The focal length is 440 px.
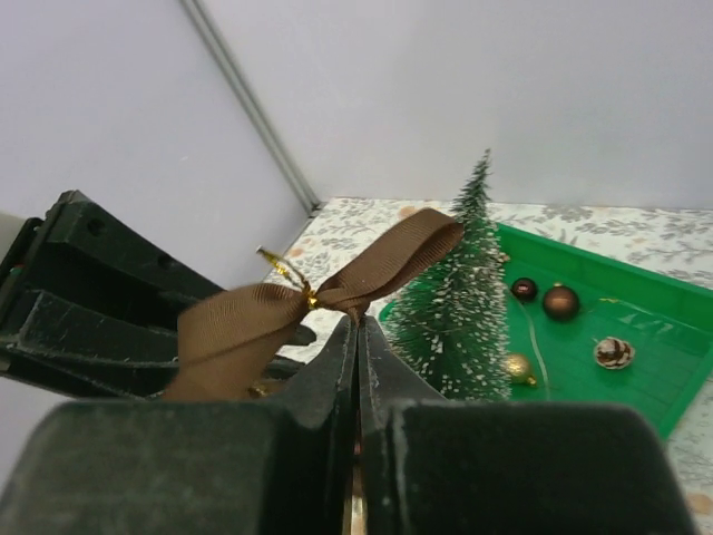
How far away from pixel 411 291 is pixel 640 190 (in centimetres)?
57.7

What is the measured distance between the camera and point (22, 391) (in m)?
0.688

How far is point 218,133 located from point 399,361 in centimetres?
90.7

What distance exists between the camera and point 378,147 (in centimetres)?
86.8

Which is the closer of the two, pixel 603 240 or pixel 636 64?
pixel 636 64

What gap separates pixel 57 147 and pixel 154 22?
284 millimetres

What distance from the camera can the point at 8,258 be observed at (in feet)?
0.560

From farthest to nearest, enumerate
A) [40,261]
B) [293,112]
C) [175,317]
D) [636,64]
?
[293,112], [636,64], [175,317], [40,261]

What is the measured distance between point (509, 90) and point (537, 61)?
0.058 metres

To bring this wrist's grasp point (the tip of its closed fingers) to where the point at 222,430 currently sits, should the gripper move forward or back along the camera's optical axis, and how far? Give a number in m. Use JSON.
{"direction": "back", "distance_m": 0.115}

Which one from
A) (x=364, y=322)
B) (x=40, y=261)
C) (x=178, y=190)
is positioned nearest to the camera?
(x=364, y=322)

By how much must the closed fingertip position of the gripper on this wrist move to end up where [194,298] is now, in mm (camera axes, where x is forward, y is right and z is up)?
(53, -75, 7)

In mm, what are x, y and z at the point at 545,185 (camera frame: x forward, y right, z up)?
(740, 314, 148)

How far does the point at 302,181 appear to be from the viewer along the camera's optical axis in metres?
1.069

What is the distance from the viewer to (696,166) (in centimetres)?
59.4

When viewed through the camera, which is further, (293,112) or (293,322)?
(293,112)

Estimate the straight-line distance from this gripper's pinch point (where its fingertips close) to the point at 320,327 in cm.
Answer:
63.4

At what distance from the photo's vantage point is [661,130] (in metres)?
0.581

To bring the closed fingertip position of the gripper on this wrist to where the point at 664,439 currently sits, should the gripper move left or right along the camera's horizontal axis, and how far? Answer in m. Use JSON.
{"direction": "right", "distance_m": 0.024}

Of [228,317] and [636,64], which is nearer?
[228,317]

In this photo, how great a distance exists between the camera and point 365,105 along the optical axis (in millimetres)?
802

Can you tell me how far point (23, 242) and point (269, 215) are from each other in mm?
867

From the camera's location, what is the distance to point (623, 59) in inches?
21.28

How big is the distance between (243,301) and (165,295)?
7.4 cm

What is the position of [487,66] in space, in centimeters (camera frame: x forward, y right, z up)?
(63.3, 18.5, 30.1)

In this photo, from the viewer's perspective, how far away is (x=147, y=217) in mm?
811

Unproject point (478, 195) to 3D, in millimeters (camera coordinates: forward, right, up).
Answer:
(247, 67, 43)
